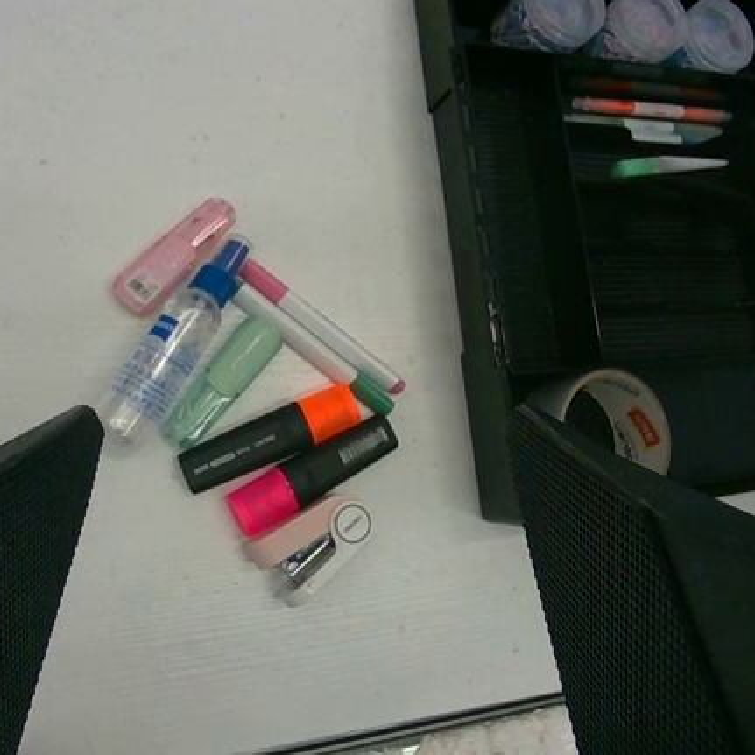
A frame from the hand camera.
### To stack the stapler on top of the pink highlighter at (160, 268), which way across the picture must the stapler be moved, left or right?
left

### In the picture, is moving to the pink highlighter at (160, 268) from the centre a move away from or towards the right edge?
away from

